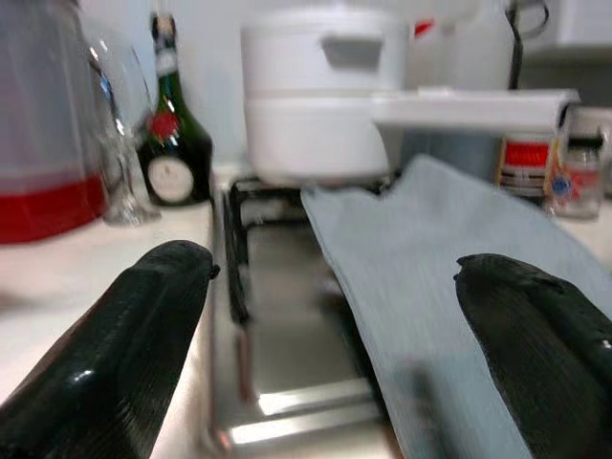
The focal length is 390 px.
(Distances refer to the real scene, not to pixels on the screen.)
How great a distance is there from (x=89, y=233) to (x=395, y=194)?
31.6 cm

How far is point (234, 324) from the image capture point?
206 mm

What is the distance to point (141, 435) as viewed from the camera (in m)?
0.065

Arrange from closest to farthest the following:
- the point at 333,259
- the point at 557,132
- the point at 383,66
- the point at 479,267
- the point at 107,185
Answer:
the point at 479,267
the point at 333,259
the point at 557,132
the point at 383,66
the point at 107,185

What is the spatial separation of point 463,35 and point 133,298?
0.492m

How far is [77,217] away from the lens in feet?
1.354

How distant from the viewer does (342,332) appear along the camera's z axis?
19.0 centimetres

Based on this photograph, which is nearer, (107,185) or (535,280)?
(535,280)

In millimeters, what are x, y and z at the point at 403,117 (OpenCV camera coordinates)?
(91, -103, 366)

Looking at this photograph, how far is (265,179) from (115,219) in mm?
179

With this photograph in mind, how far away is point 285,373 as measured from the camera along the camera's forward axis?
16.3cm

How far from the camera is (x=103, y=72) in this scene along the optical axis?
440 millimetres

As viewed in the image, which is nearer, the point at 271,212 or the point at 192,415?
the point at 192,415

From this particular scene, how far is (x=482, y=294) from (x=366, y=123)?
31.5cm

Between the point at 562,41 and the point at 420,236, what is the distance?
0.442m

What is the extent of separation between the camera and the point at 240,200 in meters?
0.408

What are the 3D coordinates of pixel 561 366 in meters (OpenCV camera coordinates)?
(0.043, 0.024, 0.064)

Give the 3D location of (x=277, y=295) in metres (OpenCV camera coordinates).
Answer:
(-0.017, 0.041, 0.229)

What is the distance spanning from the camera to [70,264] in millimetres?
326

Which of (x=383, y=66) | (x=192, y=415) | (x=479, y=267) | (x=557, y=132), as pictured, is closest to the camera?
(x=479, y=267)

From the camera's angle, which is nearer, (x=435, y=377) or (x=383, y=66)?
(x=435, y=377)

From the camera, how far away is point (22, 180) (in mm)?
363

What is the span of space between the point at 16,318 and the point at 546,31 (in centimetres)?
64.6
